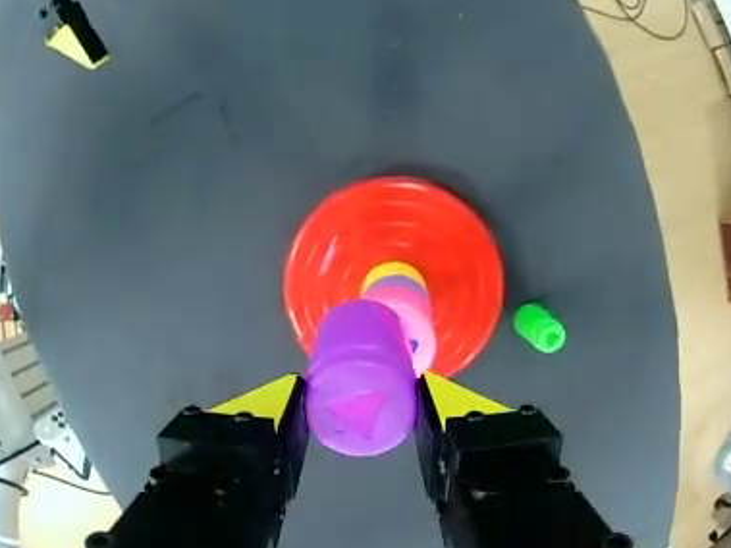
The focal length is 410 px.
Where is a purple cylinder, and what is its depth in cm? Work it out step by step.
Position in the image: (361, 371)
Edge pixels: (307, 378), (413, 378)
Span in the image = 413 - 307 = 106 px
Physical span ≈ 2.9 cm
Distance from the camera = focal length * physical span / span in the image = 410 * 2.9 / 106 = 11.2 cm
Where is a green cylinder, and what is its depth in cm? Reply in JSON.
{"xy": [537, 323], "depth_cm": 28.9}
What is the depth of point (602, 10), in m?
0.950
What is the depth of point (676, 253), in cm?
100.6
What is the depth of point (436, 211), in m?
0.293
